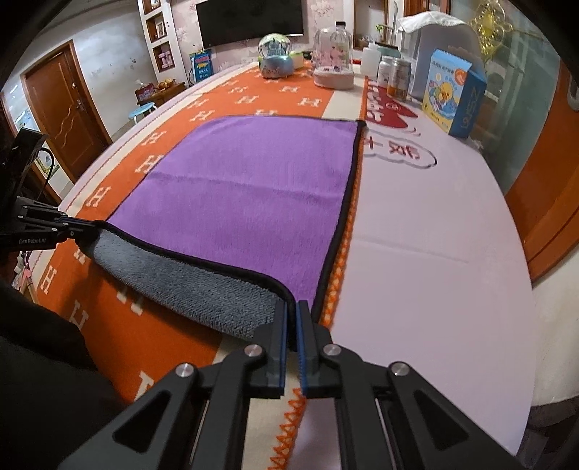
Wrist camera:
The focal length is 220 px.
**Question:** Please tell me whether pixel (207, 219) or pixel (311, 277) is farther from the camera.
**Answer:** Pixel (207, 219)

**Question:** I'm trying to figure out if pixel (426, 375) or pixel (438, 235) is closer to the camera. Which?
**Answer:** Pixel (426, 375)

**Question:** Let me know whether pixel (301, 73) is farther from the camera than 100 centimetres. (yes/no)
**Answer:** No

